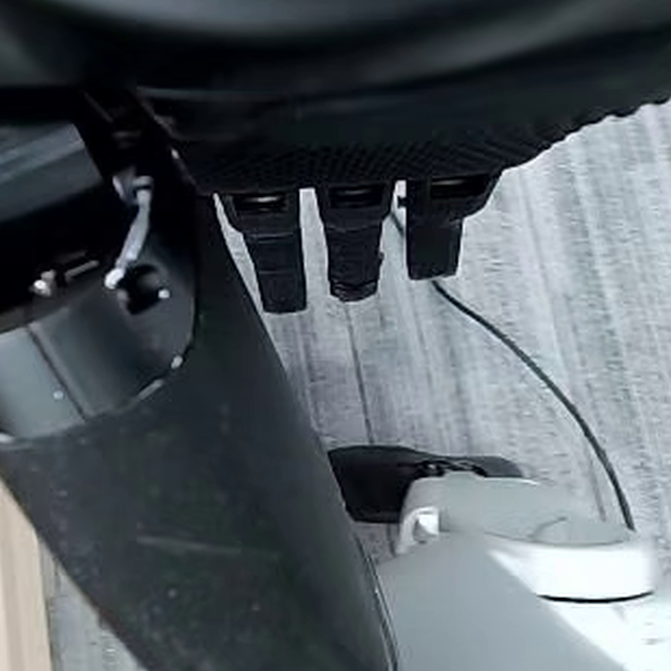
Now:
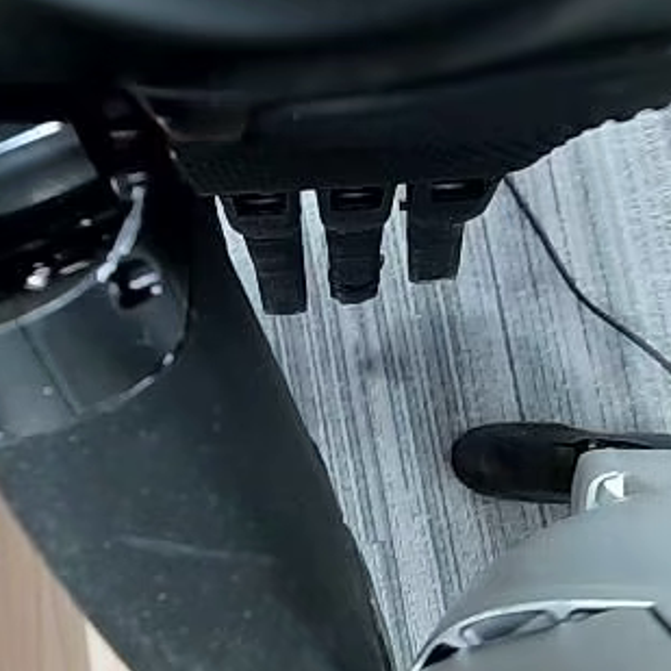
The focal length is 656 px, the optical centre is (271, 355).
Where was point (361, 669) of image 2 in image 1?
on the gripper
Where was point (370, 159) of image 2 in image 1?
on the gripper
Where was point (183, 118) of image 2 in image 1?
on the gripper
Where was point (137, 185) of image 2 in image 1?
on the gripper
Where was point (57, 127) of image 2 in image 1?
on the gripper
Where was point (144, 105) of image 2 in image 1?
on the gripper
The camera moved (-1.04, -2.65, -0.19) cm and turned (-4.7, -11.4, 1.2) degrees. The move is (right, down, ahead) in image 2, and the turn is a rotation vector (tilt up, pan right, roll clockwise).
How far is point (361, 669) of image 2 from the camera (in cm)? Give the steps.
In image 1: it moves with the camera, so can't triangulate
Depth ≈ 9.9 cm
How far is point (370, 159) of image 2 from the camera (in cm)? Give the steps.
In image 1: it moves with the camera, so can't triangulate
Depth ≈ 7.0 cm
